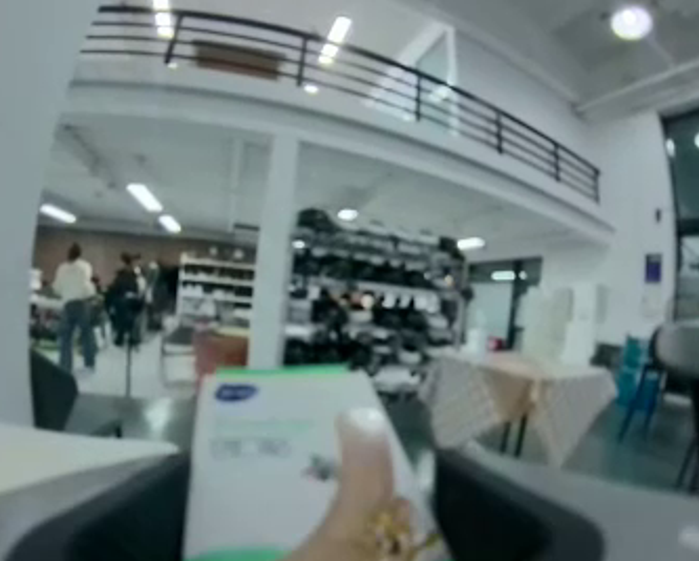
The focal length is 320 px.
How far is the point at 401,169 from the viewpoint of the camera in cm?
309.7

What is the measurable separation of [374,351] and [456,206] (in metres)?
2.500

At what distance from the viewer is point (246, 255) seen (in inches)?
222.93

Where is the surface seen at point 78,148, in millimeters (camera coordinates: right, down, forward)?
(-2766, -1444, 2489)

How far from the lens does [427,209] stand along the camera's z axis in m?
4.454

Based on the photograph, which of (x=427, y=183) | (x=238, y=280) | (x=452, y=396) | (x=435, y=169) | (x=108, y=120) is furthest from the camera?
(x=238, y=280)

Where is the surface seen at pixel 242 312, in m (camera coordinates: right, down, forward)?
(-1.990, 0.583, 5.648)

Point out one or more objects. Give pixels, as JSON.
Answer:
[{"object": "box", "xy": [309, 526]}]

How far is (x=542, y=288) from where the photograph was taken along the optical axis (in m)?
5.371

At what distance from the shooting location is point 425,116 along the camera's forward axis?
3.279m

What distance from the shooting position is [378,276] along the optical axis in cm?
302.0

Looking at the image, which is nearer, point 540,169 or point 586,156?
point 540,169

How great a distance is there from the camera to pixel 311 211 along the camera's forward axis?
8.801 ft

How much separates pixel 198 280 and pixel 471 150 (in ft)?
15.761

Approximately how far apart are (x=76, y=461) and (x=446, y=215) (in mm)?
4842

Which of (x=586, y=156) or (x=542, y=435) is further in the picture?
(x=586, y=156)

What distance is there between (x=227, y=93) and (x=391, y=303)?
243.9 centimetres

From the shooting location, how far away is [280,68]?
2.667m
